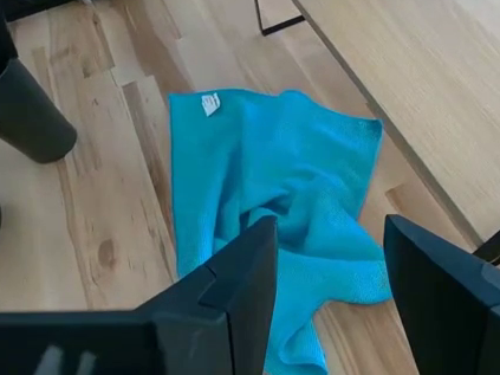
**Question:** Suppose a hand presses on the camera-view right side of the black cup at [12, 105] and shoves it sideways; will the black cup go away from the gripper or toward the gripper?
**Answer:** Away from the gripper.

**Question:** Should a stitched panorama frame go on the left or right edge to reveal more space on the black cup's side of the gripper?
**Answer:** Left.

